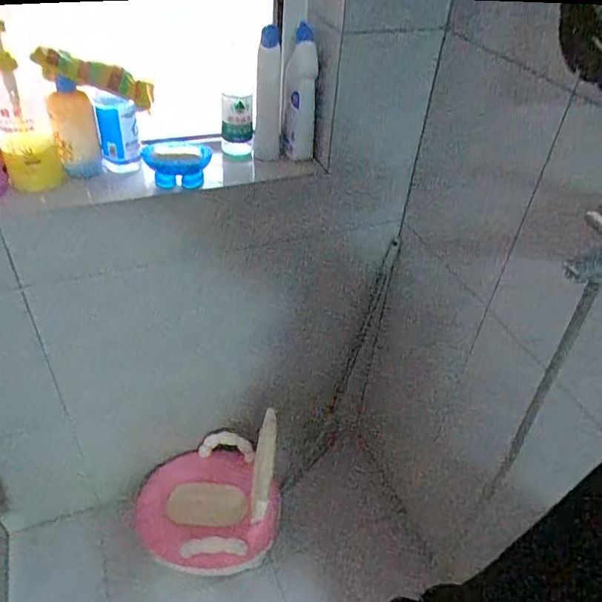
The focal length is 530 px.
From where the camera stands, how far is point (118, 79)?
3.074ft

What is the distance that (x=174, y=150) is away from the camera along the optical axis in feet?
3.347

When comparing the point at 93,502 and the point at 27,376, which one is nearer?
the point at 27,376

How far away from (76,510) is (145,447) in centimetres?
22.8

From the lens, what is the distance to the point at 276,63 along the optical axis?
1.129 metres

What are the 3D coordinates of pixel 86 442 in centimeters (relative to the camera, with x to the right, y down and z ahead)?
(-54.5, 35.9, 135.7)

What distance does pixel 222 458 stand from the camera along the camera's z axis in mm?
1506

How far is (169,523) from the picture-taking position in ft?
4.722

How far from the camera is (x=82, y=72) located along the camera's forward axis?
91.9 cm

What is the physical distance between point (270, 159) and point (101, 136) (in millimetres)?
368

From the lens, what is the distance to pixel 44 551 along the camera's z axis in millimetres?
1327

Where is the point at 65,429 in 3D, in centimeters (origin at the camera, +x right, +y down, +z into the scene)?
(-58.0, 31.7, 131.8)

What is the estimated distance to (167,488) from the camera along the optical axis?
1.482 metres

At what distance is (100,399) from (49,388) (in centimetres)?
12.8

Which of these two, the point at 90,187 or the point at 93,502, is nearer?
the point at 90,187

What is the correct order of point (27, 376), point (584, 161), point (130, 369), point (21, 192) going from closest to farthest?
1. point (584, 161)
2. point (21, 192)
3. point (27, 376)
4. point (130, 369)

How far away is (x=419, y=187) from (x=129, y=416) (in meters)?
1.032

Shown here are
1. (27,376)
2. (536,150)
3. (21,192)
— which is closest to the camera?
(536,150)

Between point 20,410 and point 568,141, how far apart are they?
1.225 m

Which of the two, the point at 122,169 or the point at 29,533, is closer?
the point at 122,169

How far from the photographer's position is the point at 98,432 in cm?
136.5

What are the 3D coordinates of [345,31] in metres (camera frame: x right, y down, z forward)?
(0.089, -0.538, 1.067)

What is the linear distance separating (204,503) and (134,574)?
0.242 m
